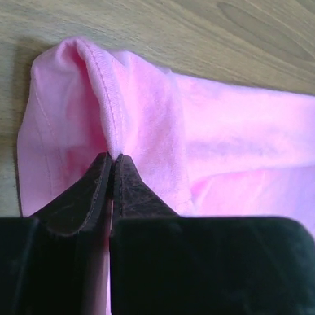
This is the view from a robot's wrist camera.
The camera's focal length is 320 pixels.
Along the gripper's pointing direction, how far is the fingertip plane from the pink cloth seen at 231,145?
Depth-wise, along the approach, the pink cloth seen at 231,145 lies in front of the fingers by 6.0 cm.

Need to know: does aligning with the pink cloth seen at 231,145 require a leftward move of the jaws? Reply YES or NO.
NO.

